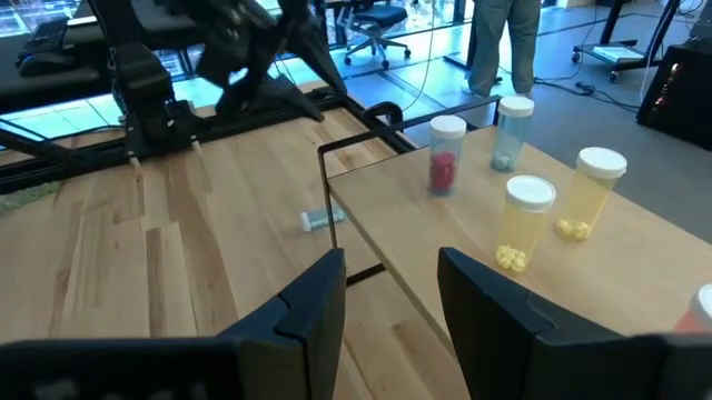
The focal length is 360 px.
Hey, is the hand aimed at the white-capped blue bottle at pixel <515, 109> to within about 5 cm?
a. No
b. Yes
a. No
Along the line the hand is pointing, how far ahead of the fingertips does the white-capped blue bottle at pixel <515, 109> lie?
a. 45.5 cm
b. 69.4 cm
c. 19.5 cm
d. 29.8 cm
c. 19.5 cm
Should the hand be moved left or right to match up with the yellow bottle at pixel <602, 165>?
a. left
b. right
b. right
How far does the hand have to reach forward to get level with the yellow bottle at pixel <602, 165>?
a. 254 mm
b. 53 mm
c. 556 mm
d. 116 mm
d. 116 mm
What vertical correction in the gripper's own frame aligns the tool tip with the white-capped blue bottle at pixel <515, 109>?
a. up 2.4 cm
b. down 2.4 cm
a. up 2.4 cm
